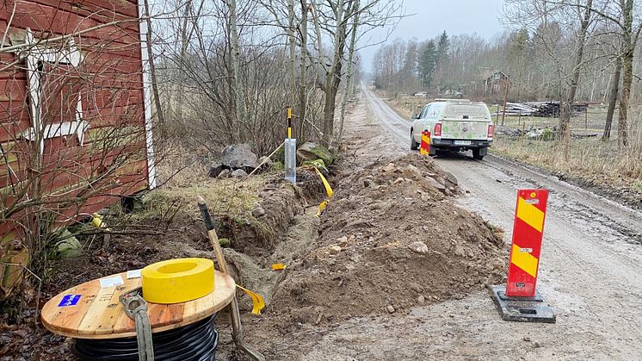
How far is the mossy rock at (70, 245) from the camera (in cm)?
478.5
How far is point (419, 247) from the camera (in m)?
4.76
